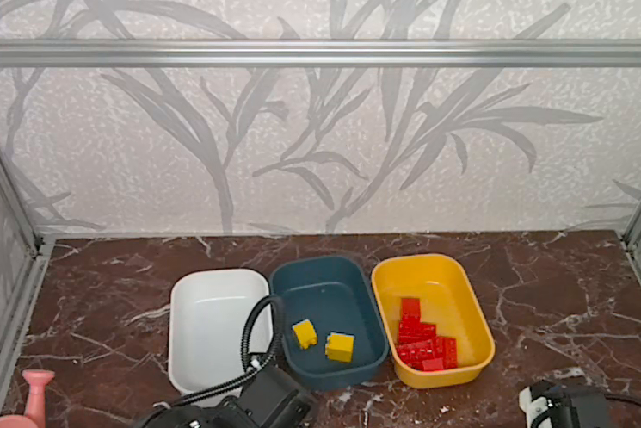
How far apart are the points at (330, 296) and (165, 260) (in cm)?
32.6
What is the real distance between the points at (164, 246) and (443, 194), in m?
0.545
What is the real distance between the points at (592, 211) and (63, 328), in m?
1.014
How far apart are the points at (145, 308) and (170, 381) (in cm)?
21.6
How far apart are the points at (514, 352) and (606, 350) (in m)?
0.155
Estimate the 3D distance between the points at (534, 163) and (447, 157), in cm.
16.3
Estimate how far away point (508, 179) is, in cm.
118.2
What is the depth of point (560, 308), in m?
1.127
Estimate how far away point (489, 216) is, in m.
1.247
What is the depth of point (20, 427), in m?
0.846
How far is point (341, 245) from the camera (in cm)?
122.2
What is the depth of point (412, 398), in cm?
101.0
